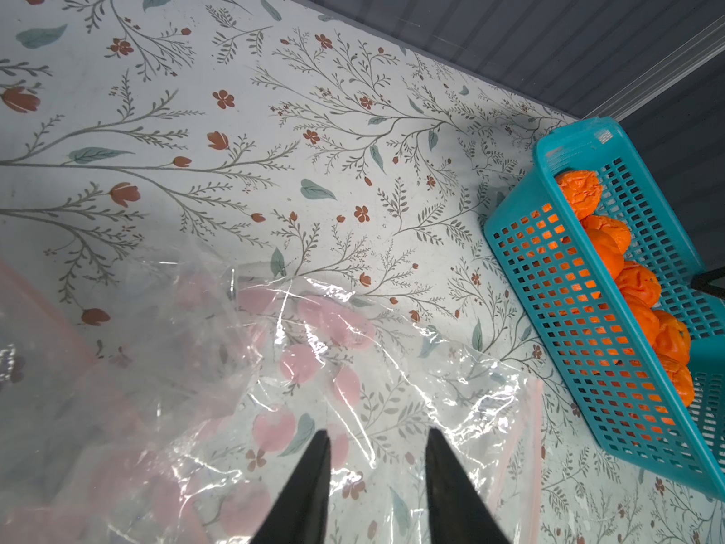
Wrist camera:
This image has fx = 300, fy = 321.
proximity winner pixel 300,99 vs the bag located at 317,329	the bag located at 317,329
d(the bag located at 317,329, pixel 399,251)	0.108m
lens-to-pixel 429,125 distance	0.374m
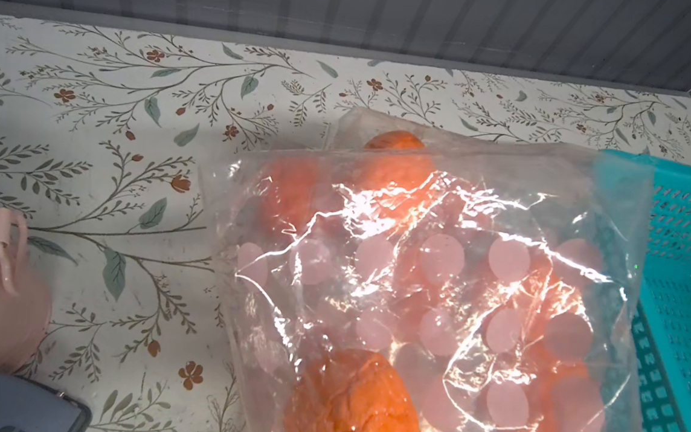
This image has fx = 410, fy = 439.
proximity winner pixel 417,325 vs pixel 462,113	pixel 417,325
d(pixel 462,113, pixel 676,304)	0.305m
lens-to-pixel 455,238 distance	0.224m
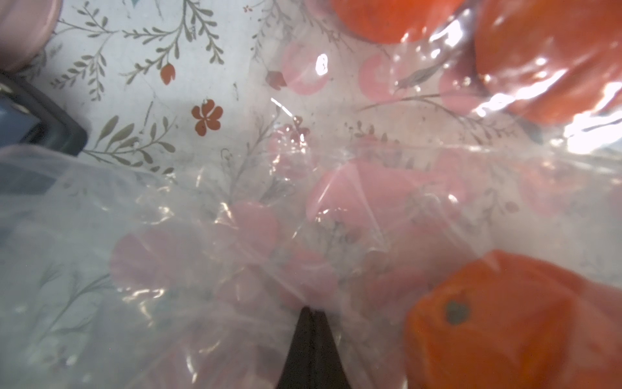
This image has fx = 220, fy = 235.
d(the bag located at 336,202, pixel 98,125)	0.126m
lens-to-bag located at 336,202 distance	0.103m
